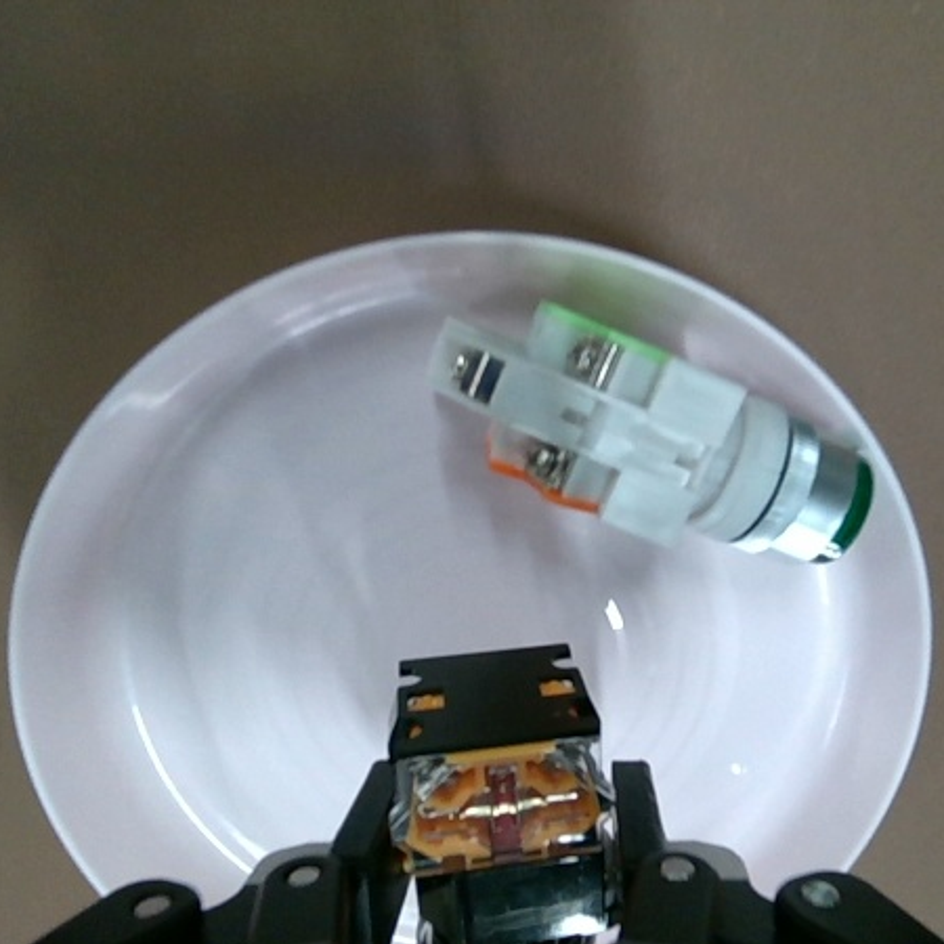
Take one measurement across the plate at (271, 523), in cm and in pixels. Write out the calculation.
Physical size ~ 17.3 cm
Opposite edges: (17, 575), (921, 555)
Size in pixels = sqrt((921 - 17)**2 + (575 - 555)**2) = 904 px
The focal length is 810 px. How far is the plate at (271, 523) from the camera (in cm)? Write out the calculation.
Depth = focal length * physical size / size in pixels = 810 * 17.3 / 904 = 15.5 cm
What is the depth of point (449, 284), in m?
0.144
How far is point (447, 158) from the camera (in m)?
0.151
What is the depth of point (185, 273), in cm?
15.2
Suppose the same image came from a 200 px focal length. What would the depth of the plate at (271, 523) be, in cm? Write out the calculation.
Depth = focal length * physical size / size in pixels = 200 * 17.3 / 904 = 3.8 cm
